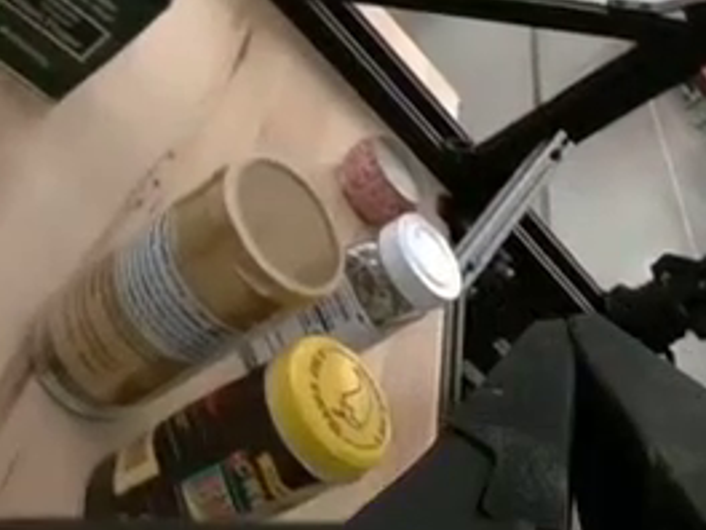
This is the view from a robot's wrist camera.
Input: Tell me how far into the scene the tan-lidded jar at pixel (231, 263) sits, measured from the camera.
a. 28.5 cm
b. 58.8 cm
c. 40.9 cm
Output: a
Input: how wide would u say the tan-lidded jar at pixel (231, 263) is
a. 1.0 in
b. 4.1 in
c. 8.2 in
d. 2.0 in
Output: d
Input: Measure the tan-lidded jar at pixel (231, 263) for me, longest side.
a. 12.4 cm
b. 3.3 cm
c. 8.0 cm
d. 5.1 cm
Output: a
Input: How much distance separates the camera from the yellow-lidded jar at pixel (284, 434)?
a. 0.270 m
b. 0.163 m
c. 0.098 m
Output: a
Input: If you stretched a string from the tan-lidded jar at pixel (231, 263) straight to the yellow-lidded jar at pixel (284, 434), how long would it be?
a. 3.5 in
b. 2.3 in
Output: b
